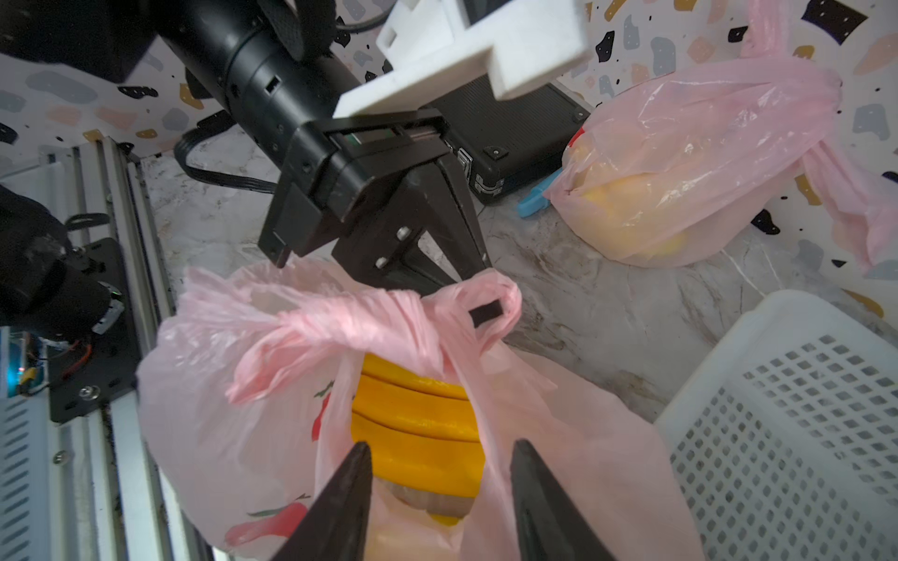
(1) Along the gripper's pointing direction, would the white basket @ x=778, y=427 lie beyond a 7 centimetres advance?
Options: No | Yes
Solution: Yes
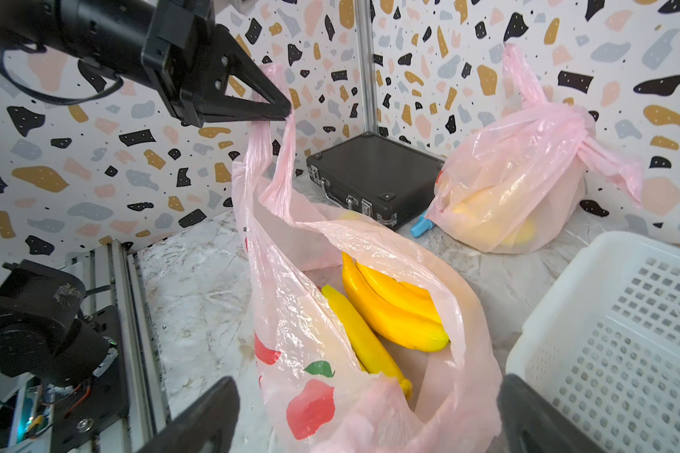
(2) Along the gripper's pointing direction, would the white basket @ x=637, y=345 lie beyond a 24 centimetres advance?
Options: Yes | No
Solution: No
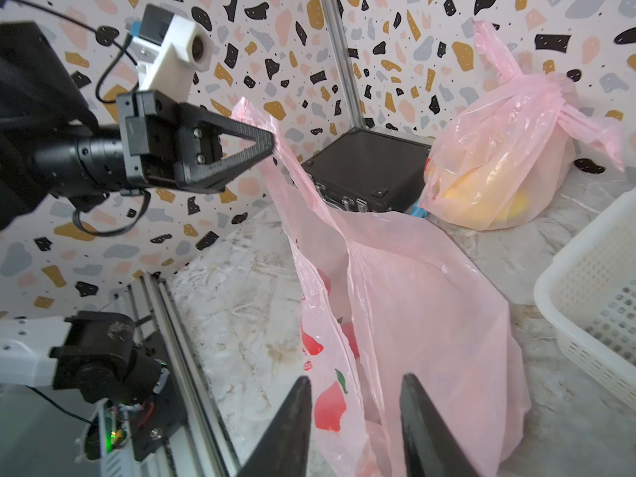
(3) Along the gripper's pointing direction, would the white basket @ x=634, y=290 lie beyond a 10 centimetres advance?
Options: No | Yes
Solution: Yes
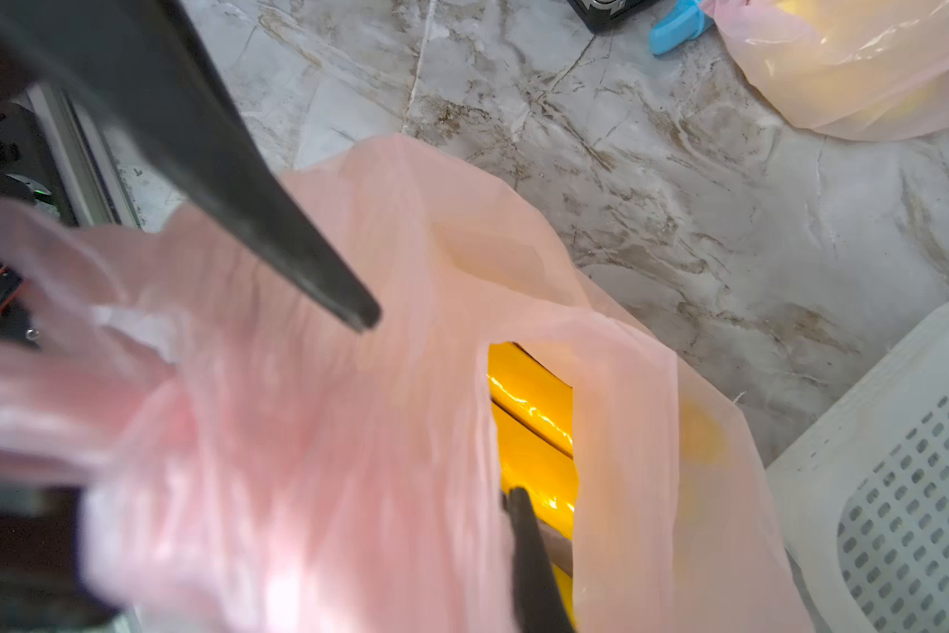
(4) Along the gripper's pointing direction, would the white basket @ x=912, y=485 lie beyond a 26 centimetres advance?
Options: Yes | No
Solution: No
